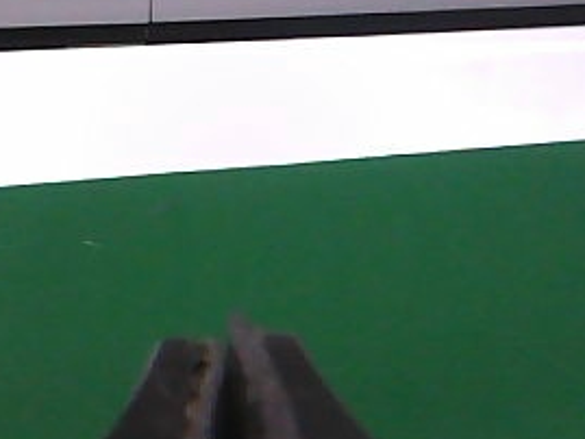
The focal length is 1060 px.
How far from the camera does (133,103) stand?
538 millimetres

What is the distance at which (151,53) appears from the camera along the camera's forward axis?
0.570 meters

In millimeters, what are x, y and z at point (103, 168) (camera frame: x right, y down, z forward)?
(-89, -24, 499)

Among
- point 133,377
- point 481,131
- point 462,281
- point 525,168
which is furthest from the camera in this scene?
point 481,131

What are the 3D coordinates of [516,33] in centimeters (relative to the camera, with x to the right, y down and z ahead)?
(12.8, -10.7, 61.8)

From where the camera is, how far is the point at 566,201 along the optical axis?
1.350 feet

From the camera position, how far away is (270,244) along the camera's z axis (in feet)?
1.243

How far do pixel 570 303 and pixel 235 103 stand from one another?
0.230 metres

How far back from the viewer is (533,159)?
1.404ft

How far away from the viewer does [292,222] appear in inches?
15.28

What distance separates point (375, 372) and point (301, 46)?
0.940 ft

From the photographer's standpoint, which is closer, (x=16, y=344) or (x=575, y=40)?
(x=16, y=344)

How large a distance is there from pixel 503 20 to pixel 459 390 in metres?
0.339

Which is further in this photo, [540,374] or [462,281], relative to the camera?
[462,281]

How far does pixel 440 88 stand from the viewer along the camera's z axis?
0.573m

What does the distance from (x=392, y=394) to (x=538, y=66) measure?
312mm

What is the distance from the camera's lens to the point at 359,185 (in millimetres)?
406

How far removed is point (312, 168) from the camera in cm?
41.0

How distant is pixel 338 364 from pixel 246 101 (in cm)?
23.4

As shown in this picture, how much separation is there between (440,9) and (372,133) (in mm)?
120

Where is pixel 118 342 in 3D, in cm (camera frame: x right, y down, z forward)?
(-5.6, 3.9, 34.0)

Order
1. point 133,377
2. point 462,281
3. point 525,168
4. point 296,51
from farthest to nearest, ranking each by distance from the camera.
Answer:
point 296,51 → point 525,168 → point 462,281 → point 133,377
